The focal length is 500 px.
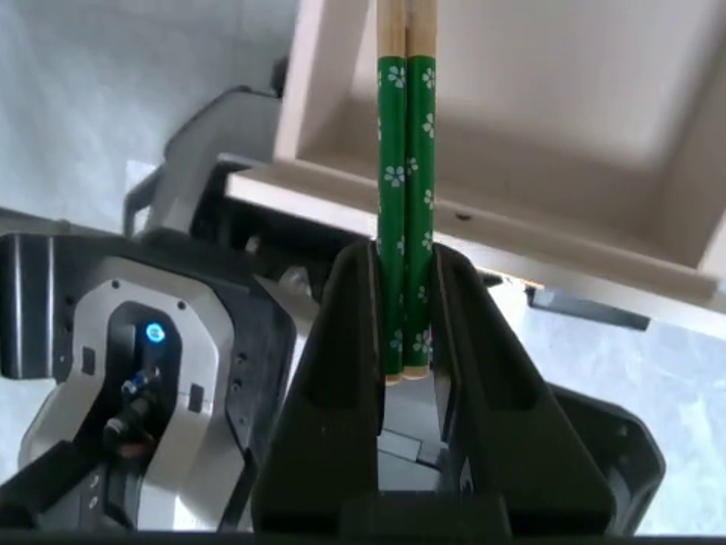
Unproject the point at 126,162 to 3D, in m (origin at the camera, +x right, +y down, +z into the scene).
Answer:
(-0.491, -0.228, 1.026)

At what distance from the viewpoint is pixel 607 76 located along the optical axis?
18.15 inches

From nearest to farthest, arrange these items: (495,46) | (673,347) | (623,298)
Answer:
(623,298) → (495,46) → (673,347)

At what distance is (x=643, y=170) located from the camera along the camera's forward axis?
1.565ft

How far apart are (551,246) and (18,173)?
3.937ft

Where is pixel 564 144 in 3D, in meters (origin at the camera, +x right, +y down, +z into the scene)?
(0.200, -0.127, 0.488)

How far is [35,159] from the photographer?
3.566 ft

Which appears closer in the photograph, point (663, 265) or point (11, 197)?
point (663, 265)

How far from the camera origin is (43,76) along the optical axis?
3.257 feet

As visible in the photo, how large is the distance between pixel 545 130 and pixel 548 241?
16.3 centimetres

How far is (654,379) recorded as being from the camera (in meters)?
0.93

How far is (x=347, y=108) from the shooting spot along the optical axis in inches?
20.05

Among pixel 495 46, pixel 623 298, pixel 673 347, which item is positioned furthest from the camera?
pixel 673 347

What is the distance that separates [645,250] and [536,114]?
0.558 feet

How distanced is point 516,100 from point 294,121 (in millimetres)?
228

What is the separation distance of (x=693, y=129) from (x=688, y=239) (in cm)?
12.2

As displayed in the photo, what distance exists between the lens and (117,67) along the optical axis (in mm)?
938

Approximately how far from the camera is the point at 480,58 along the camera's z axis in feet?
1.58

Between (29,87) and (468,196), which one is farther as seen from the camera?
(29,87)

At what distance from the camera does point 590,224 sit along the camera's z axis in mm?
494

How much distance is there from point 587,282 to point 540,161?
0.20m

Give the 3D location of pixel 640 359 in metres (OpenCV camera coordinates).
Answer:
(0.520, 0.163, 0.920)

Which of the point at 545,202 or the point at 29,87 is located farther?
the point at 29,87
